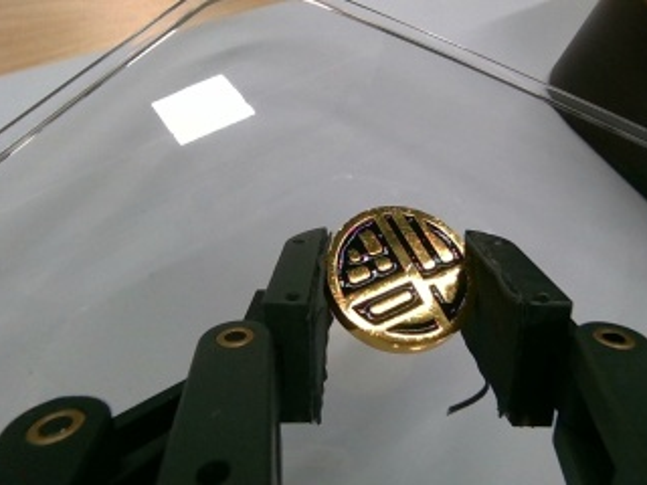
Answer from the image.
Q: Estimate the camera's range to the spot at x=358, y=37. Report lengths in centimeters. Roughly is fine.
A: 23 cm.
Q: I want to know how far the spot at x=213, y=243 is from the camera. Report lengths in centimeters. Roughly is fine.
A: 17 cm.
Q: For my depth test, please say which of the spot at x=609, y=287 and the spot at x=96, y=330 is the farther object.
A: The spot at x=609, y=287.
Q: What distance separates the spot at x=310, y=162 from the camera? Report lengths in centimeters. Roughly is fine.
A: 19 cm.
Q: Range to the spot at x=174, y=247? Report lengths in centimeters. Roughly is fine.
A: 16 cm.
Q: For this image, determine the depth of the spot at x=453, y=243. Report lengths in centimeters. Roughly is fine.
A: 9 cm.
